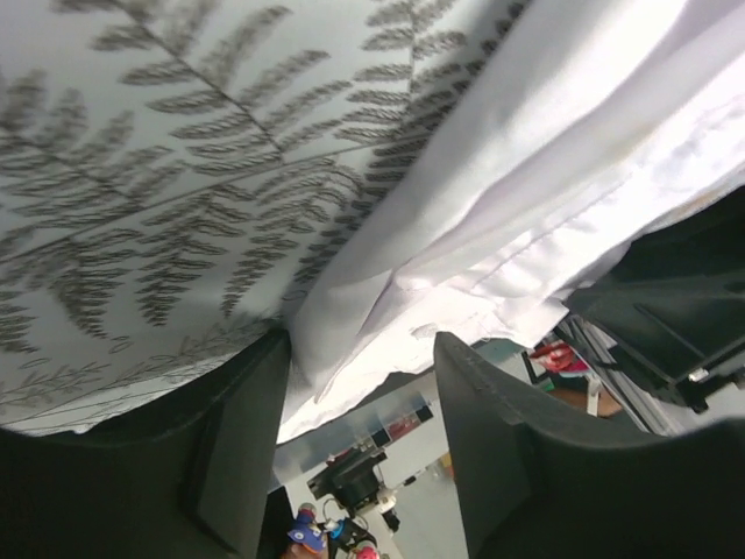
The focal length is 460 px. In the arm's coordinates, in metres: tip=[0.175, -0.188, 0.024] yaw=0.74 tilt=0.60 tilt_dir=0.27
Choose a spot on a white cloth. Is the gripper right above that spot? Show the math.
White cloth: pixel (596, 127)
Going straight down, the gripper lands at: (355, 332)
Error right in the image ≈ 0.059 m
Error up in the image ≈ 0.067 m
Image right, in the arm's axes = (cos(yaw), sin(yaw)) = (cos(0.74), sin(0.74)) = (0.738, 0.674)
Image up, in the arm's axes = (-sin(yaw), cos(yaw)) = (-0.674, 0.738)
Move = error right × image right + error up × image up = 0.059 × (0.738, 0.674) + 0.067 × (-0.674, 0.738) = (-0.002, 0.089) m
Goal = tip + move = (0.175, -0.188) + (-0.002, 0.089) = (0.173, -0.099) m
Distance to move = √((-0.002)² + 0.089²) = 0.089 m
Lined up (within 0.02 m)? 0.089 ≥ 0.02, so no
